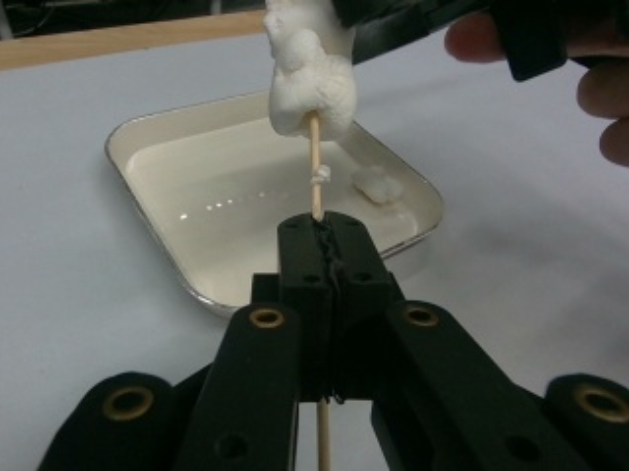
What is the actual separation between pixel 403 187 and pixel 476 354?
0.199m

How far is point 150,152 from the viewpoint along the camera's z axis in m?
0.253

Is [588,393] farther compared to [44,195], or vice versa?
[44,195]

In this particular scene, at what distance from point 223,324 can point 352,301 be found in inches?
4.68

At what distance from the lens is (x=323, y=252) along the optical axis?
94 millimetres

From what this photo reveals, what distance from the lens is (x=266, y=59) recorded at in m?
0.363

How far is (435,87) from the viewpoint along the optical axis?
0.377 meters

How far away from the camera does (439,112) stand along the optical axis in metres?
0.346

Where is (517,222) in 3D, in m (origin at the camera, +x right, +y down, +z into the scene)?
(0.122, -0.008, 0.269)

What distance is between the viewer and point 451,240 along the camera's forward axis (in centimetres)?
24.9

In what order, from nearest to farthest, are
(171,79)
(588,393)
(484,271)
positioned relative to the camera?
(588,393) < (484,271) < (171,79)

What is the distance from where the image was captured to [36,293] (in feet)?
0.585

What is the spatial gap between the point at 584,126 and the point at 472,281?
0.228 metres

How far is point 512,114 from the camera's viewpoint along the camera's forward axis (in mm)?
363

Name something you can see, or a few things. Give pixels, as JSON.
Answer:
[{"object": "thin wooden skewer", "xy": [317, 183]}]

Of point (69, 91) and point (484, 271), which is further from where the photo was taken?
point (69, 91)

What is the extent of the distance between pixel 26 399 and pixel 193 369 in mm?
62

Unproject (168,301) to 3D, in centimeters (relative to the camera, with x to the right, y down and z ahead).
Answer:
(-6.7, 3.0, 18.8)
